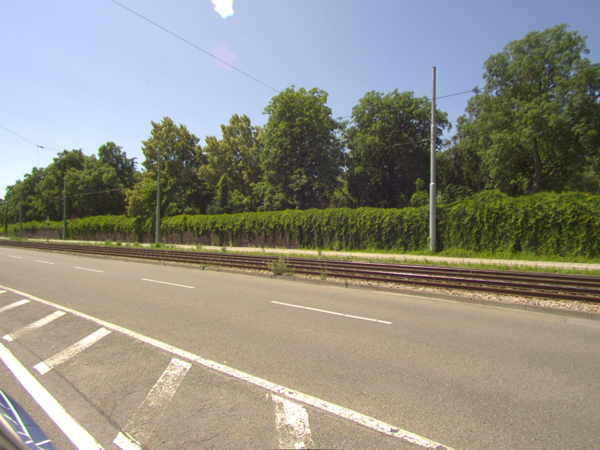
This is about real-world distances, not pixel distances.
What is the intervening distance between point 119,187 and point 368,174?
5185 cm

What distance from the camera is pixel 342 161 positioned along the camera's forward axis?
3255 cm

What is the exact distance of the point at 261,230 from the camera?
31.4m

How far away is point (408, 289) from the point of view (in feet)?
30.8

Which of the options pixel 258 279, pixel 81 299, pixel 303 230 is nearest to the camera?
pixel 81 299

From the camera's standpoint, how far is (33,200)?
267 feet

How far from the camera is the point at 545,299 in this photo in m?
8.51

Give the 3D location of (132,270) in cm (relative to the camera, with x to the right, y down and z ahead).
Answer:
(-664, 178, 1508)

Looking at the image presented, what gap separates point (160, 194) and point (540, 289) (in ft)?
134

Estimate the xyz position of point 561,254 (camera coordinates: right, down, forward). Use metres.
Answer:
(12.11, 1.33, 17.03)

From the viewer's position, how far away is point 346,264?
17836 mm

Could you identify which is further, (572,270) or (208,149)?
(208,149)

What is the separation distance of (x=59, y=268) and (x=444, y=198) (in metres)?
35.5

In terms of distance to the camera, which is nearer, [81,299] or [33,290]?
[81,299]

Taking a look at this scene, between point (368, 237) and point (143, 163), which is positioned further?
point (143, 163)

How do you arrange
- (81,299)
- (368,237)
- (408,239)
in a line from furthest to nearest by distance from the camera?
(368,237)
(408,239)
(81,299)

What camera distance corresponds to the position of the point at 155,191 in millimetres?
43502

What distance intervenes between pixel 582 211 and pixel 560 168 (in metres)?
10.0

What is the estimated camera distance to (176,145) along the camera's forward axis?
46.6 meters

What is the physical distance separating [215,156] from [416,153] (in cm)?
2462

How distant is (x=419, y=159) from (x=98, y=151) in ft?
210

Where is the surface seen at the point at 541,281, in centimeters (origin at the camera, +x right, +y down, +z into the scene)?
(738, 167, 1124)

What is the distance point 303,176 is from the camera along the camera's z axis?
31.0 meters
